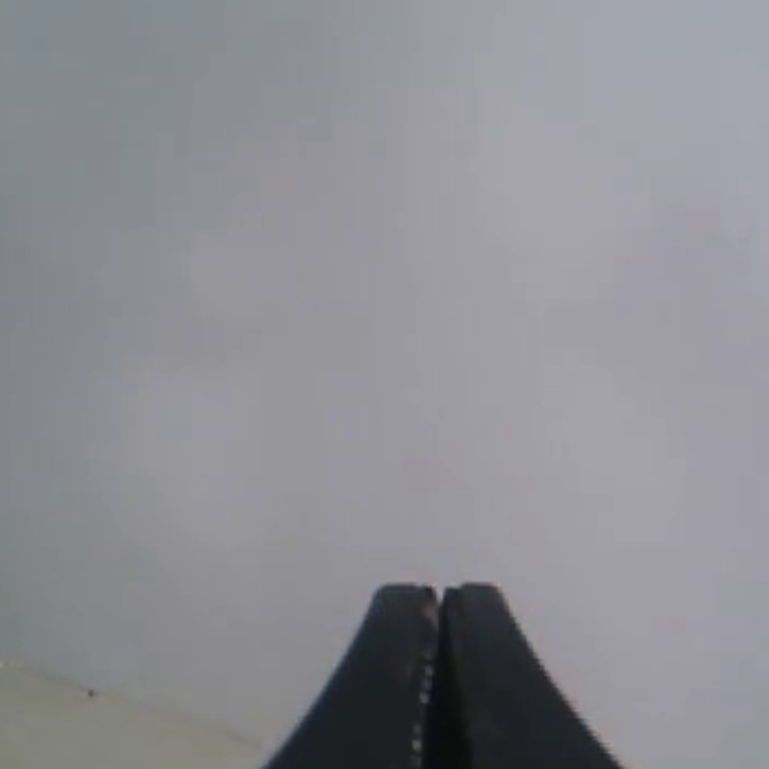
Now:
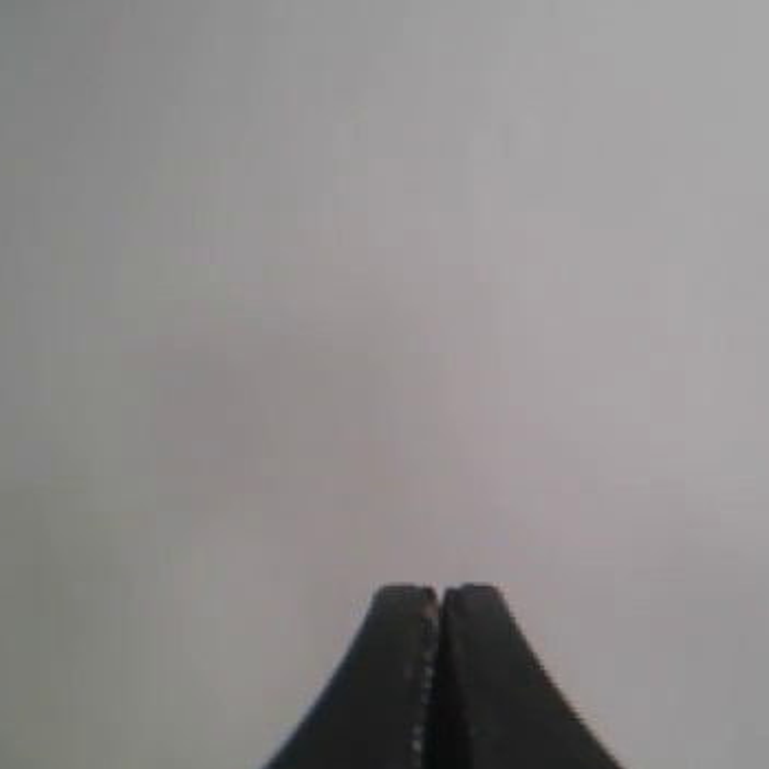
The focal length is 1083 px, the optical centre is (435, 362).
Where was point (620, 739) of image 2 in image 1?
[612, 494]
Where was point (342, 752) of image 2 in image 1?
on the gripper
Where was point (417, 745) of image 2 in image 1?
on the gripper
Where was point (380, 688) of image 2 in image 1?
on the gripper
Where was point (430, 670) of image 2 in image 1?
on the gripper
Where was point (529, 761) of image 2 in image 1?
on the gripper
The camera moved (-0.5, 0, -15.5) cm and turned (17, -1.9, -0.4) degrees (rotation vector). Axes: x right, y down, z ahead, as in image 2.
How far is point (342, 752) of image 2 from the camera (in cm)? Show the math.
Same point in image 1: it moves with the camera, so can't triangulate
Depth ≈ 8.2 cm
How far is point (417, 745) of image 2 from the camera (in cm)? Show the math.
Same point in image 1: it moves with the camera, so can't triangulate
Depth ≈ 8.5 cm
